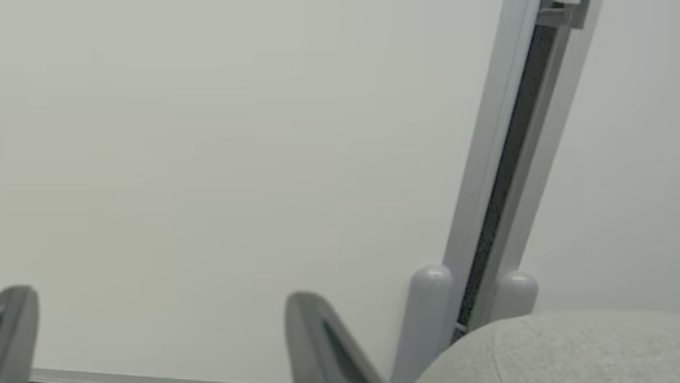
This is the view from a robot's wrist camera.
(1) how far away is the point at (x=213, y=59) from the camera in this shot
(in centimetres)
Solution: 57.8 centimetres
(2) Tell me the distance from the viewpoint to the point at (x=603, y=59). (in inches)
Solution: 24.9 inches
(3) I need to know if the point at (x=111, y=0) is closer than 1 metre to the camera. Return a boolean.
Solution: True
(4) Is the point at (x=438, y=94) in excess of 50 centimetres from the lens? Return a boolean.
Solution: True
